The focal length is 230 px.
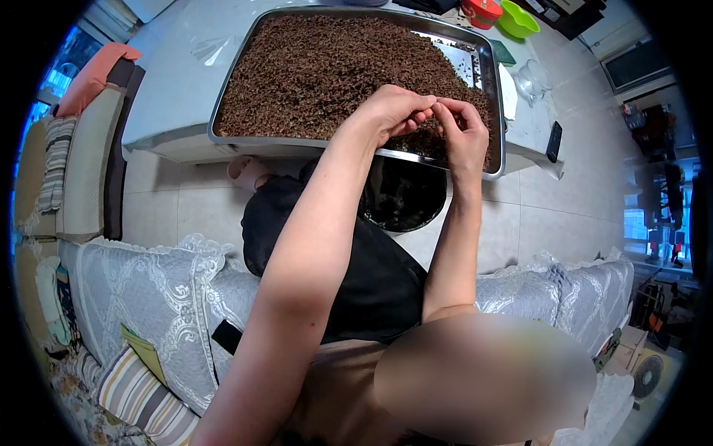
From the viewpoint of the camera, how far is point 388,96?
24.6cm

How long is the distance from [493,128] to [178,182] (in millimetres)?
1149

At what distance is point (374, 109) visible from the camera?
0.781 ft

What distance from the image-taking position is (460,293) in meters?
0.334

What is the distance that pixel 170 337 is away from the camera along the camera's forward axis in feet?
1.333

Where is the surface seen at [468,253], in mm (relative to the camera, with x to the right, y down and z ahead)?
(170, 39, 323)

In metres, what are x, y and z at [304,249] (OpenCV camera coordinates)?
(-0.056, 0.021, 0.228)

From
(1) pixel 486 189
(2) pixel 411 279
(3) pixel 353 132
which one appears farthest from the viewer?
(1) pixel 486 189

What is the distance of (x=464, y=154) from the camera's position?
0.894ft

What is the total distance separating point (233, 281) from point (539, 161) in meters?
0.922

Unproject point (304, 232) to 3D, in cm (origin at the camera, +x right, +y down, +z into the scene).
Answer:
(-5.6, 0.3, 23.1)

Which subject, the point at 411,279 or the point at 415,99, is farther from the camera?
the point at 411,279

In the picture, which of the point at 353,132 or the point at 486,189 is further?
the point at 486,189

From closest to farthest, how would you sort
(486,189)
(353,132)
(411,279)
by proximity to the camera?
(353,132), (411,279), (486,189)

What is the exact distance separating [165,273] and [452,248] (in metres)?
0.658

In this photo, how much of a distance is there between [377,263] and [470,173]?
0.606ft

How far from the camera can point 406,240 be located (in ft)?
2.889

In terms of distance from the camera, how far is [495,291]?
0.536 metres

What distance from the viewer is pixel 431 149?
38.4cm

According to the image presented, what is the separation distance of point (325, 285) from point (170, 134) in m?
0.557

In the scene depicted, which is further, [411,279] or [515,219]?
[515,219]

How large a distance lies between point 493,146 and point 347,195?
355mm

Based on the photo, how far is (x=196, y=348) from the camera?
0.452 metres
